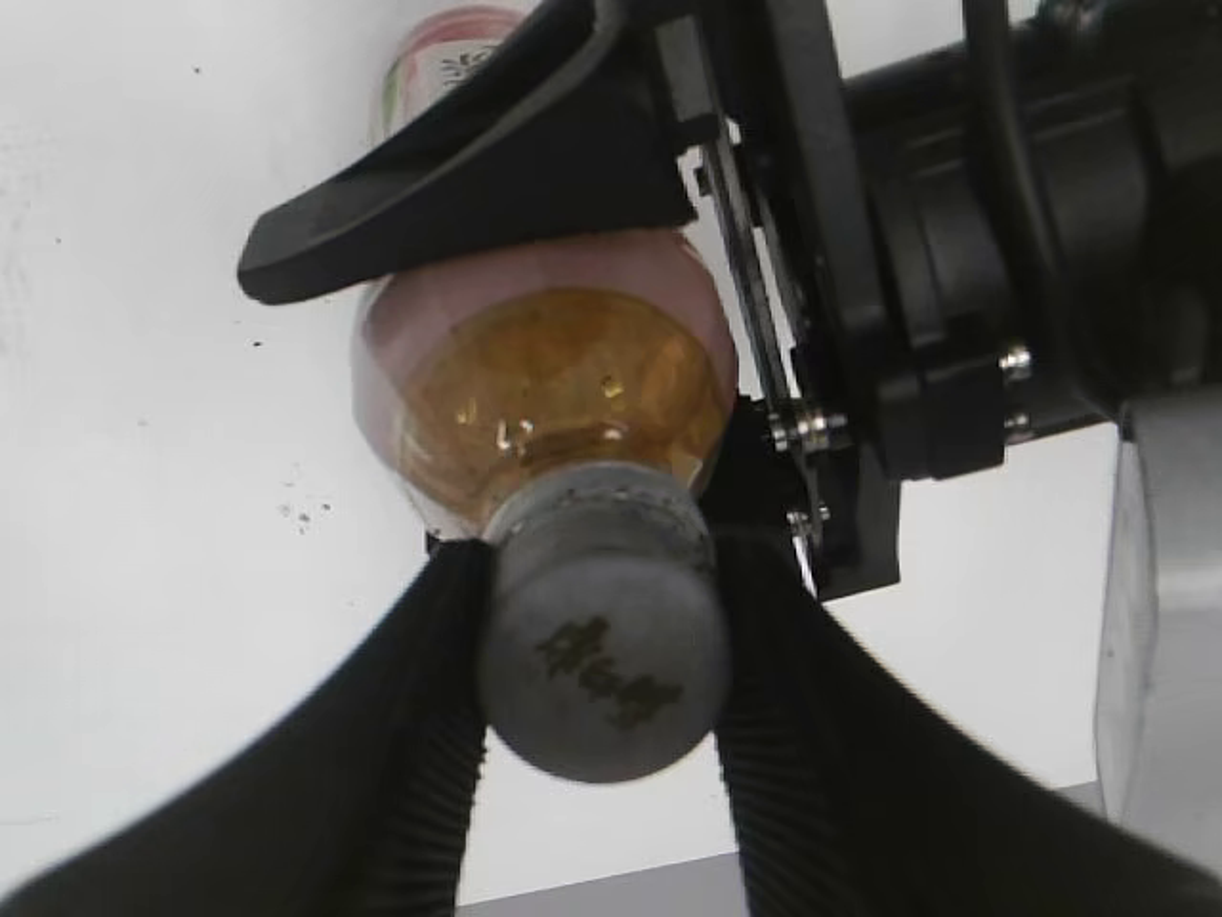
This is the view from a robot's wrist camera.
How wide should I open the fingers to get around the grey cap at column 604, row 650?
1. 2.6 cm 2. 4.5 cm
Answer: 1.
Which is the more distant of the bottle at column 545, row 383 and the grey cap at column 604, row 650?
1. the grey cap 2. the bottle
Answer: 2.
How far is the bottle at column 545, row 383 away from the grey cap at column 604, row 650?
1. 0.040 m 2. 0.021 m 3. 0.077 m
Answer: 1.
